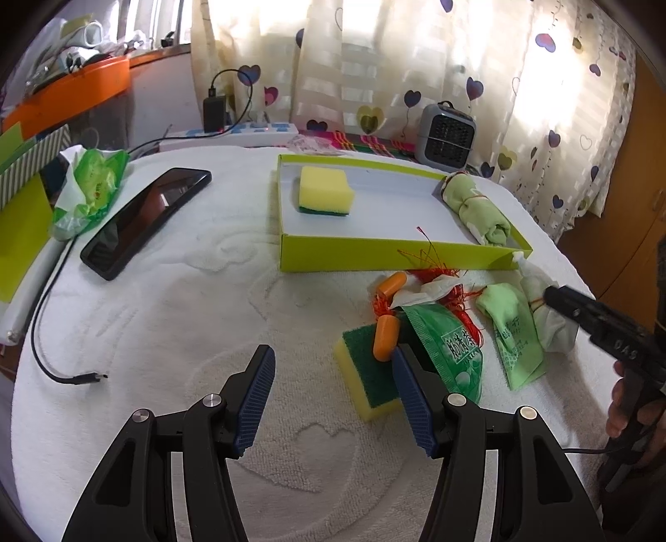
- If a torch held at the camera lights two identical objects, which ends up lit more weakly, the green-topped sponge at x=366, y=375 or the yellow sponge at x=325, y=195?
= the yellow sponge
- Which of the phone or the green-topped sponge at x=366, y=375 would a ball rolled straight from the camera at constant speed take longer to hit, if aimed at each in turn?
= the phone
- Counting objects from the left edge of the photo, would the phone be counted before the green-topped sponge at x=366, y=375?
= yes
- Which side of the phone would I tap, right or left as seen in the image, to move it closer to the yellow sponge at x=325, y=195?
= left
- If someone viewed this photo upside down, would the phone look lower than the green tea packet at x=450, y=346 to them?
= yes
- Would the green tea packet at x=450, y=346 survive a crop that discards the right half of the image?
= no
